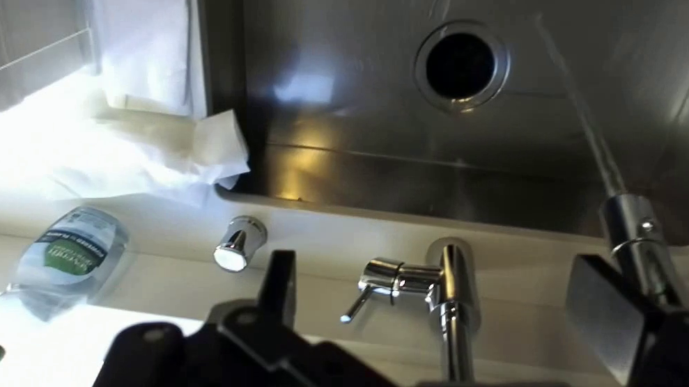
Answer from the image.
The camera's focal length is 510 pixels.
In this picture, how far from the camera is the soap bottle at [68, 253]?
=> 55.6 cm from the camera.
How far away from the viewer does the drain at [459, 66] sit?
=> Maybe 67.2 cm.
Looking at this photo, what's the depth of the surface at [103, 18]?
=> Somewhere near 50.1 cm.
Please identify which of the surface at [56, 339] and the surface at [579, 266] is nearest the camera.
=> The surface at [579, 266], I think.
